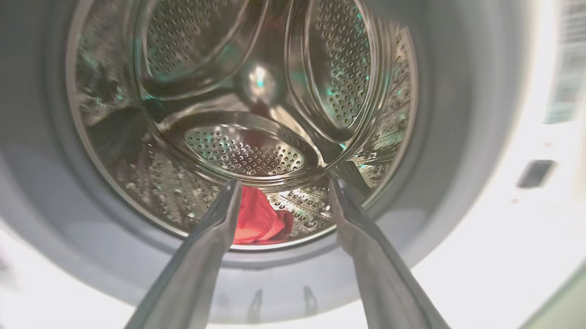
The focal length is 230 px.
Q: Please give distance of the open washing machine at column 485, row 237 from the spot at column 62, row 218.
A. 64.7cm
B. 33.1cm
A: B
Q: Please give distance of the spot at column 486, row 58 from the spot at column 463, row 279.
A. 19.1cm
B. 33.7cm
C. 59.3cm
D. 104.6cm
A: A
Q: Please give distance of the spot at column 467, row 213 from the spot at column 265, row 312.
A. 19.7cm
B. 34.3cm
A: A
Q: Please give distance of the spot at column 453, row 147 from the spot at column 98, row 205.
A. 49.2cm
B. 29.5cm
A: B
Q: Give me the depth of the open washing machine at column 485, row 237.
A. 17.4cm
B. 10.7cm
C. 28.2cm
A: A
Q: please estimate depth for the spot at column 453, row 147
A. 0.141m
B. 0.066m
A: A
